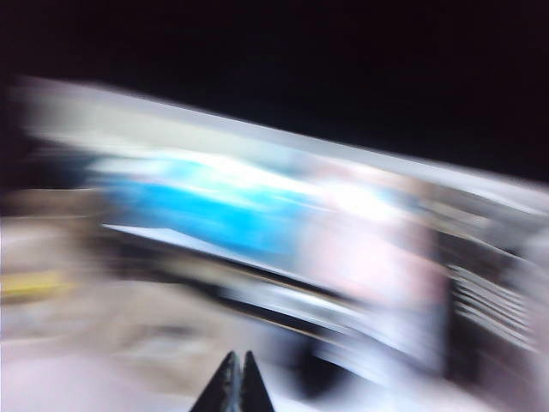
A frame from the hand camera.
Work out how far the spot at (15, 305) is from the spot at (121, 63). Use millimetres. Answer in JSON.
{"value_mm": 333}
Where along the depth axis is the spot at (69, 312), counting from the camera in millimetres? Answer in JSON.
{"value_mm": 494}
How far do you reckon the spot at (185, 50) is from the spot at (364, 190) in millimetres? Answer in JSON.
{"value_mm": 263}
Tell me by how much the spot at (15, 305) is farther from the camera than the spot at (446, 49). Use millimetres. Answer in JSON.
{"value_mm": 135}
